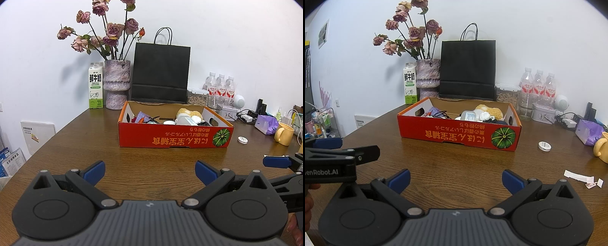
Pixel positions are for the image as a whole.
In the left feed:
(1) At what distance from the camera does the spot at pixel [208, 23] appear?
(A) 58 cm
(B) 31 cm
Solution: (A)
(2) In terms of depth, which comes first from the camera: the milk carton at [96, 86] or the red cardboard box at [170, 137]?
(A) the red cardboard box
(B) the milk carton
Solution: (A)
(3) Which is nearer to us in this shot, the small white round disc at [243, 140] or the brown wooden table at [94, 144]?
(A) the brown wooden table
(B) the small white round disc
Solution: (A)
(4) Estimate, in the real 3D scene, the distance from the red cardboard box at [170, 137] to the milk carton at [96, 86].
(A) 76 cm
(B) 49 cm
(C) 31 cm
Solution: (B)
(5) How far is the spot at pixel [51, 101] from where the picture was taken?
(A) 77 cm
(B) 164 cm
(C) 346 cm
Solution: (A)
(6) what's the gap in depth from the spot at pixel [75, 173] to the black paper bag at [160, 72]
(A) 52 cm
(B) 76 cm
(C) 111 cm
Solution: (A)
(7) Find the distance between the black paper bag at [160, 72] and the small white round disc at [243, 140].
(A) 21 cm
(B) 45 cm
Solution: (B)
